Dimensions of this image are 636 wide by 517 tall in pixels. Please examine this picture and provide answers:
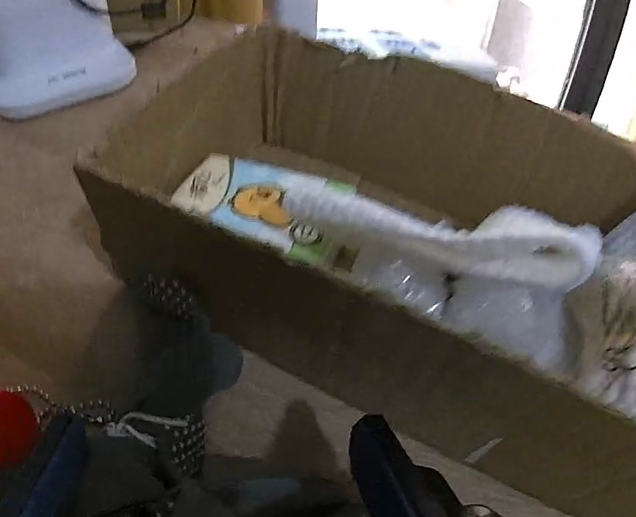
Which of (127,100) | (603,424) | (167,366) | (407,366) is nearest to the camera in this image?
(603,424)

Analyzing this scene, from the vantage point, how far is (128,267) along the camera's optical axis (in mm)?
159

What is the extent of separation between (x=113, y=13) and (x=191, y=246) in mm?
338

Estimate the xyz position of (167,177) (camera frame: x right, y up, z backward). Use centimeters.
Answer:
(-5.7, 3.2, -17.7)

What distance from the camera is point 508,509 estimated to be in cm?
13.4

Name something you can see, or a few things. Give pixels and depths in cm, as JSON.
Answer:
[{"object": "box", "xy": [417, 345], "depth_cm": 10.4}]

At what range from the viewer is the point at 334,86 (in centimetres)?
21.0

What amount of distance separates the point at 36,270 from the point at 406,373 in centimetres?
15.7

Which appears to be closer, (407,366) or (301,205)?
(407,366)

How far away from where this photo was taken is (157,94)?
15.7 centimetres

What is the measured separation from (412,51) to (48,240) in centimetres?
26.9

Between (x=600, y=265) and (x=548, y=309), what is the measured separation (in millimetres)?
48

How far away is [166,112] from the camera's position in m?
0.165

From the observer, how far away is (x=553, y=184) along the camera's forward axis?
0.622 ft

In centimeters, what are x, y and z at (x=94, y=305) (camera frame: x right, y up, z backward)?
(-8.7, -1.8, -17.1)

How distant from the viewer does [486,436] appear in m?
0.120

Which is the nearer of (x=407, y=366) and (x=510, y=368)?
(x=510, y=368)

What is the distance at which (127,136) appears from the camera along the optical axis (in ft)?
0.485
